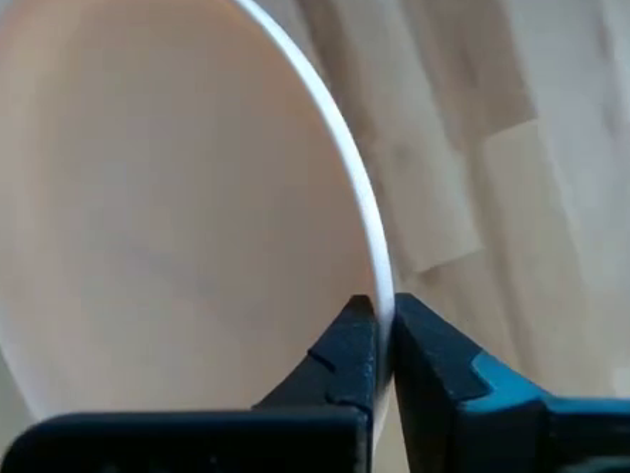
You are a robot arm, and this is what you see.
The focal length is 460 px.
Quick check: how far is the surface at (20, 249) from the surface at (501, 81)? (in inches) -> 8 in
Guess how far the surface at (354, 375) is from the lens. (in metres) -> 0.07 m
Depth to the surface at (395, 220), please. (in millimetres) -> 217 mm
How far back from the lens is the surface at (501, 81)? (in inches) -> 8 in
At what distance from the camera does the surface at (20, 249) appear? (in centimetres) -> 17 cm
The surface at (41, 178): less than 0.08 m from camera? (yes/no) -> No
